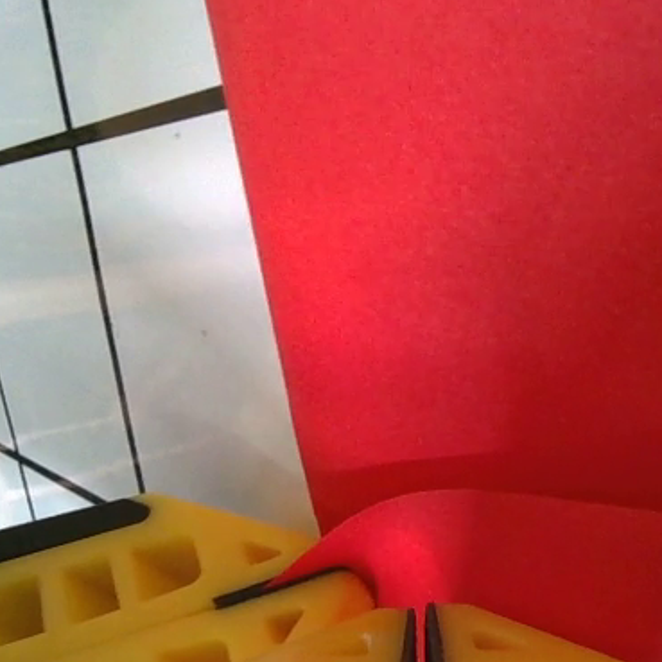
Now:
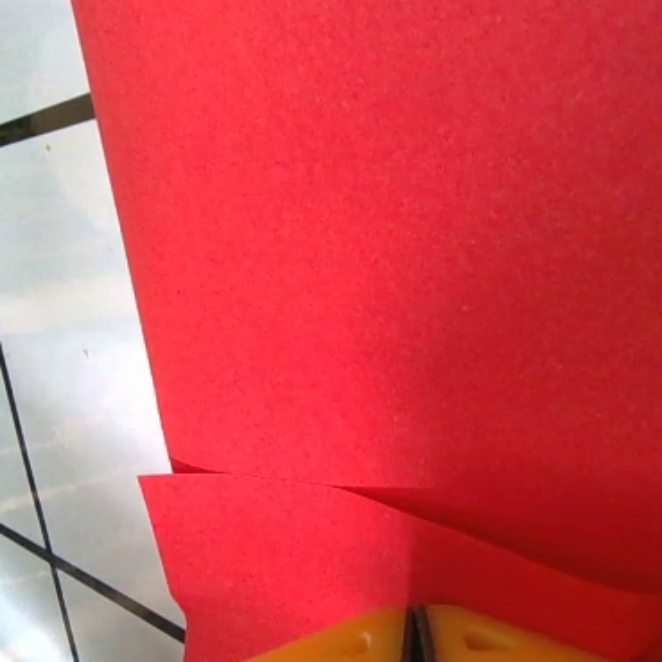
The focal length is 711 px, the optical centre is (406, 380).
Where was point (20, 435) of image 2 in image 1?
[123, 402]
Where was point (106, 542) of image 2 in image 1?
hidden
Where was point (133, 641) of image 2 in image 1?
hidden
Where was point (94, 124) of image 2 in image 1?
[227, 115]
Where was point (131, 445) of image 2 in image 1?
[245, 417]
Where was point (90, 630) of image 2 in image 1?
hidden
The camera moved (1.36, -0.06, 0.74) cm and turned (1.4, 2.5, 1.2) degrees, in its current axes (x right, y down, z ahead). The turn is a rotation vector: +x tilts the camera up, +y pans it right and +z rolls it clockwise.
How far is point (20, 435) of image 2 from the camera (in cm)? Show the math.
Match in image 1: (123, 402)
Lens distortion: small
Corrected for the turn = (123, 402) rotated by (-1.4, -2.5, -1.2) degrees = (87, 426)
Shift in x = 87 - 20 = 67 px
Pixels from centre = 87 - 406 = -319 px
Depth = (focal length × move right - pixels from centre × move ahead) / shift = (711 × 1.36 - (-319) × 0.74) / 67 = (966.96 - (-236.06)) / 67 = 1203.02 / 67 = 18.0 cm
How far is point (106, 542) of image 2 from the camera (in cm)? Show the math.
Match in image 1: hidden, so can't triangulate
Depth by eye ≈ 15.5 cm
